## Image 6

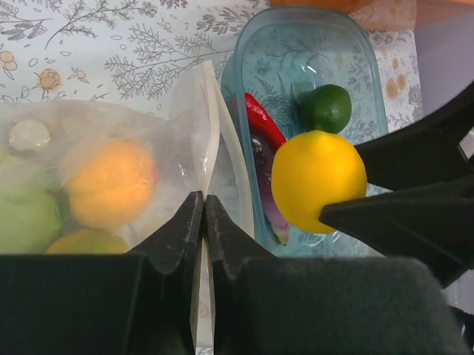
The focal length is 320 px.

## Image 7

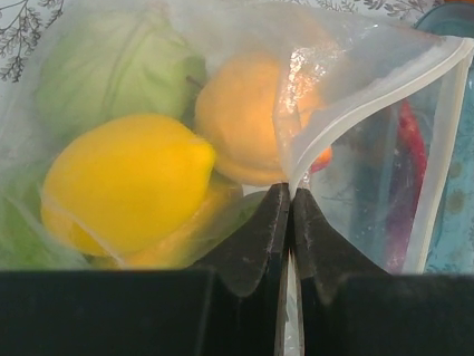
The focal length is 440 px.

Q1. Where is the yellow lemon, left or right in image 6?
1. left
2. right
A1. 2

